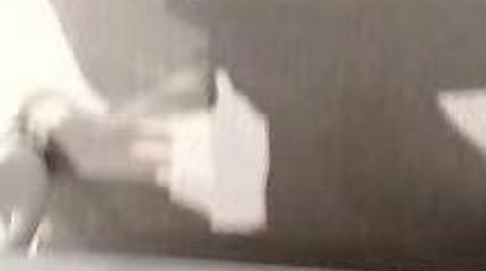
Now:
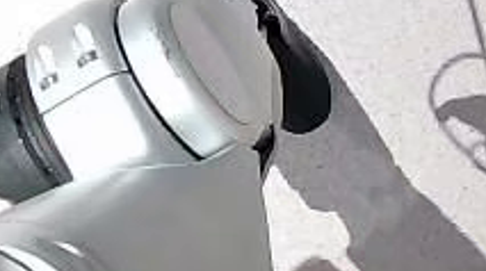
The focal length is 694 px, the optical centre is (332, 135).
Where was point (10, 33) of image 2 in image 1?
out of view
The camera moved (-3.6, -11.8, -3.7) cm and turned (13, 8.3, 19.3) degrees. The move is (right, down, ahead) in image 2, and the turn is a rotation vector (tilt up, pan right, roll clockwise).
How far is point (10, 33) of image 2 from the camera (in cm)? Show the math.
In image 1: out of view, so can't triangulate
Estimated depth ~ 64.6 cm
